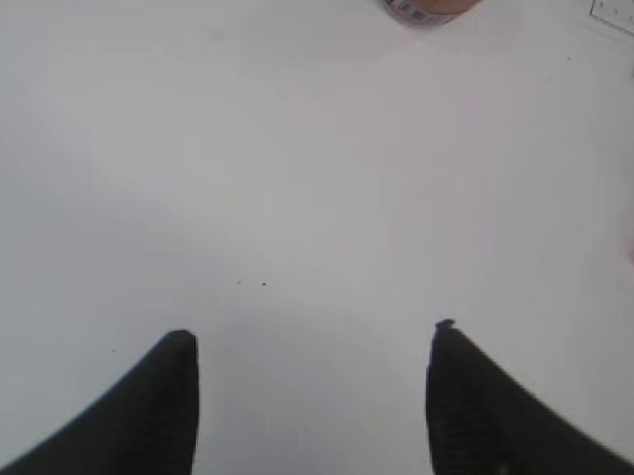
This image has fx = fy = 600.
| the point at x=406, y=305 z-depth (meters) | 0.335 |
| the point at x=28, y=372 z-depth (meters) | 0.294 |
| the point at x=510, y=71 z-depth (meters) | 0.339 |
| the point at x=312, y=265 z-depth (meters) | 0.322 |
